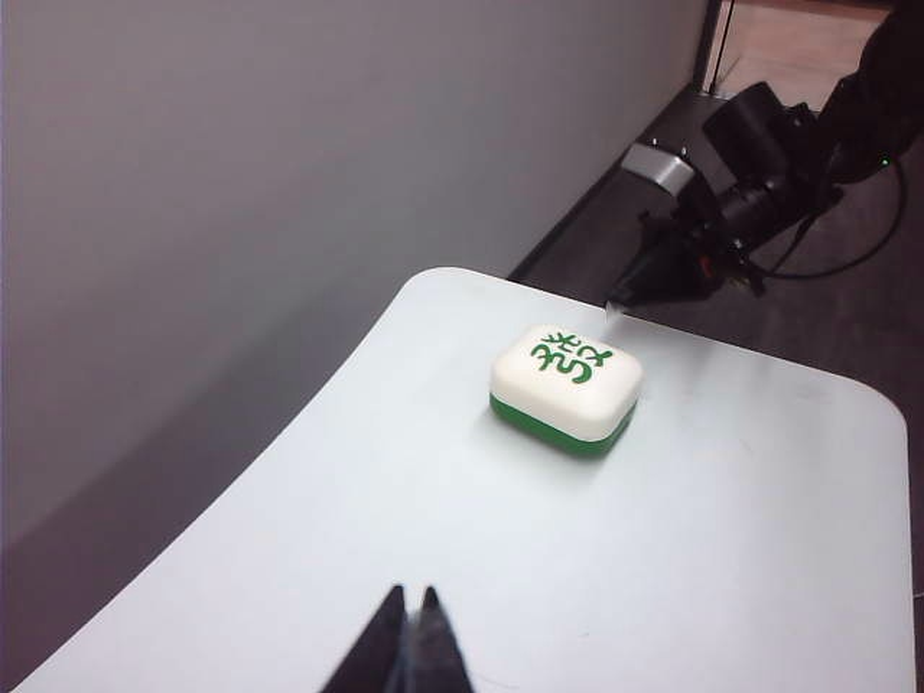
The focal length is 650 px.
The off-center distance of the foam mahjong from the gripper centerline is 2.9 inches to the right.
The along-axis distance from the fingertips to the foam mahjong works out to 13.2 inches.
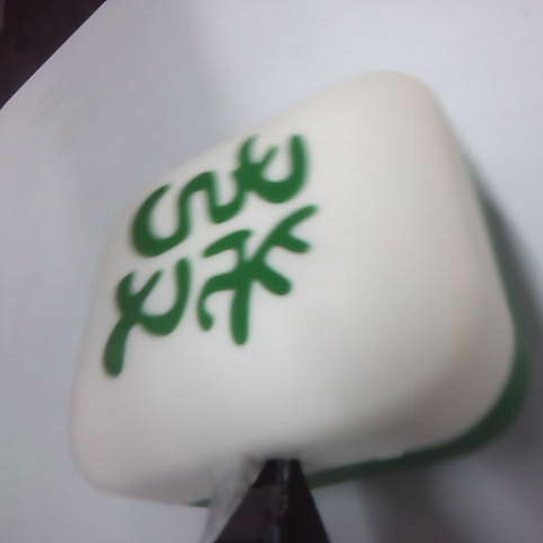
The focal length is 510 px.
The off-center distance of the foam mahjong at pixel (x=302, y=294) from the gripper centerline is 0.1 inches to the right.
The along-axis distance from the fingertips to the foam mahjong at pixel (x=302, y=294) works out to 0.9 inches.
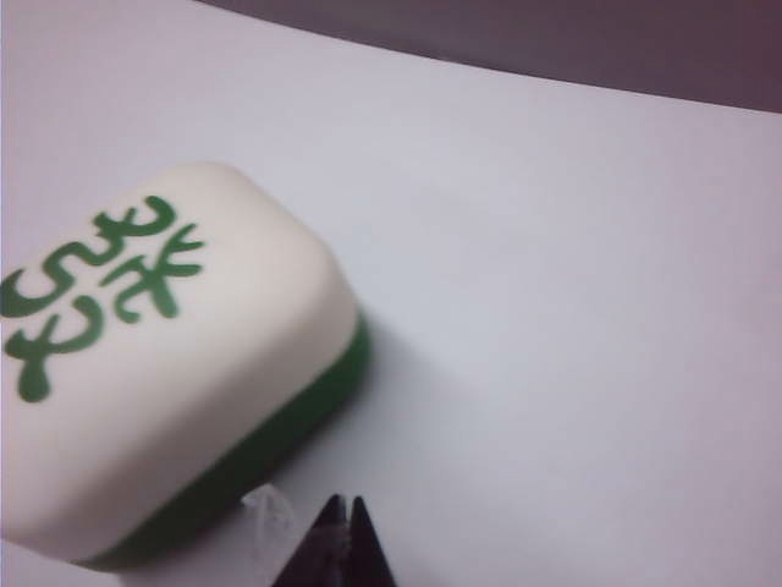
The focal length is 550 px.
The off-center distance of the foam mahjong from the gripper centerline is 2.0 inches to the left.
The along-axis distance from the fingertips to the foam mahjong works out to 1.5 inches.
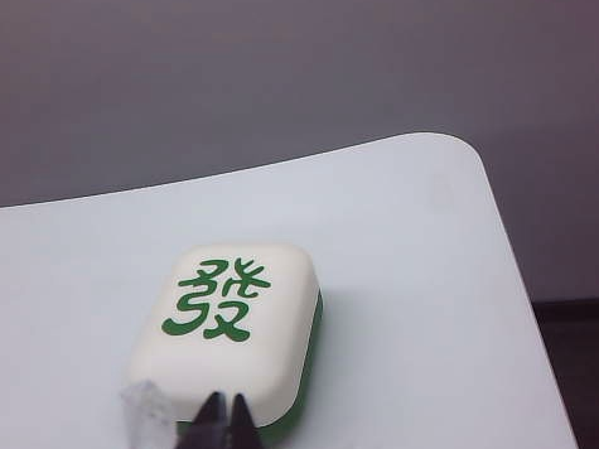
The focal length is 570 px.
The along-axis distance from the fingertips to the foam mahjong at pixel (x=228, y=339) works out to 5.2 inches.
